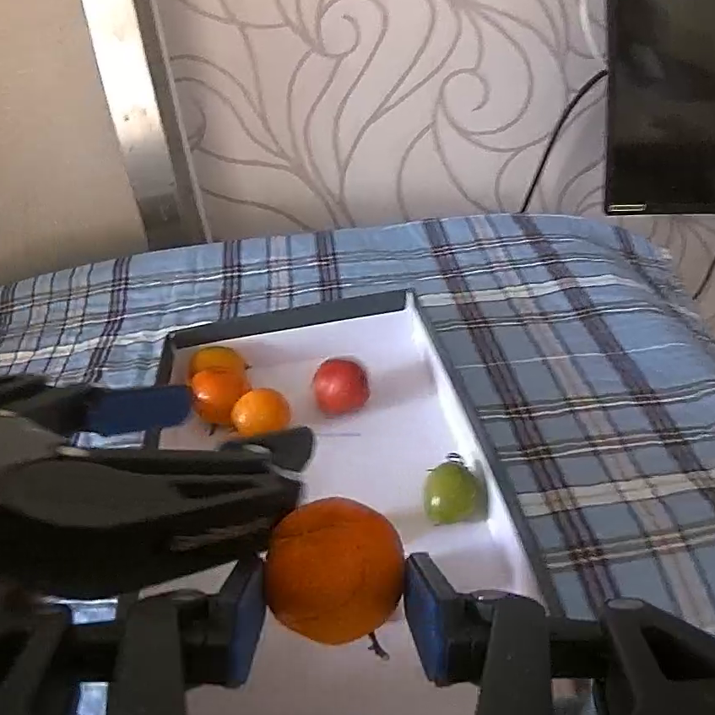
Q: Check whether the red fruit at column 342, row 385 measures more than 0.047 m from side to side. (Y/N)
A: N
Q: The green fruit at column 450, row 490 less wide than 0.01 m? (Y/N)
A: N
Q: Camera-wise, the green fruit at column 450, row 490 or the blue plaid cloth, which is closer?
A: The green fruit
